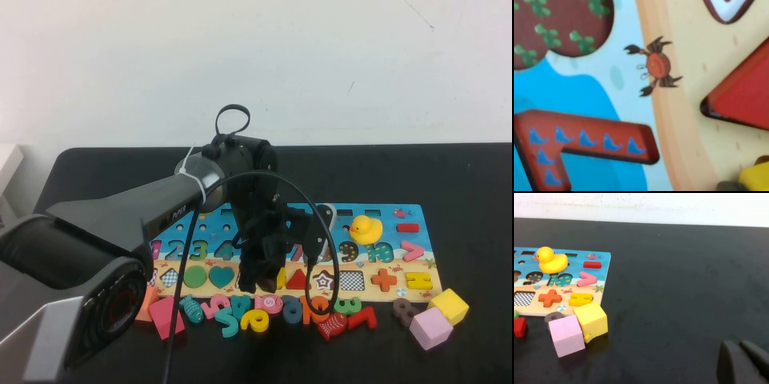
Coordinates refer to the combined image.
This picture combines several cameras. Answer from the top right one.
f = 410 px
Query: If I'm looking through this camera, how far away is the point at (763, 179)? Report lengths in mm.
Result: Looks like 103 mm.
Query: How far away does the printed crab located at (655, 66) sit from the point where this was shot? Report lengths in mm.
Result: That's 106 mm.
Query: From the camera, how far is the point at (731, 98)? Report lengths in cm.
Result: Estimated at 10.1 cm.
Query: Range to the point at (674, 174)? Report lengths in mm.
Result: 112 mm.
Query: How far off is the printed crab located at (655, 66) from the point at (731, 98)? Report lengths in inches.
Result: Estimated: 0.8 in.
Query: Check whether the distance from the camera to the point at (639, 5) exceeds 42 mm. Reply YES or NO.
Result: YES.
